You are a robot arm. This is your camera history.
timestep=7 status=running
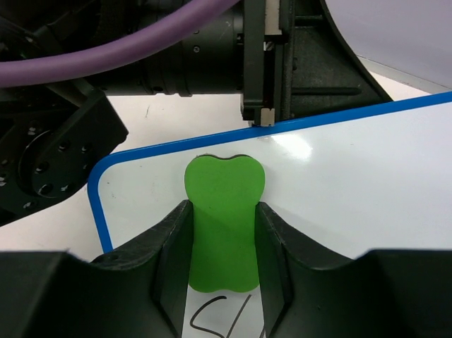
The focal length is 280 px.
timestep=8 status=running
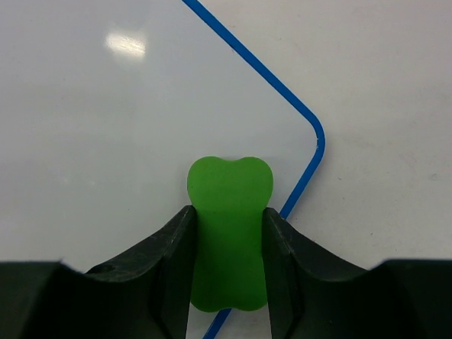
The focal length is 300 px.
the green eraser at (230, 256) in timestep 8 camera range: 13.7 cm
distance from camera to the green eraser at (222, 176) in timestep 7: 13.7 cm
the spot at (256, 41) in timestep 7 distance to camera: 12.8 cm
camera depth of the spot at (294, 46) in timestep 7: 15.1 cm
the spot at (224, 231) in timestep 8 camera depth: 13.7 cm
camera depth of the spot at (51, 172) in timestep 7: 12.8 cm
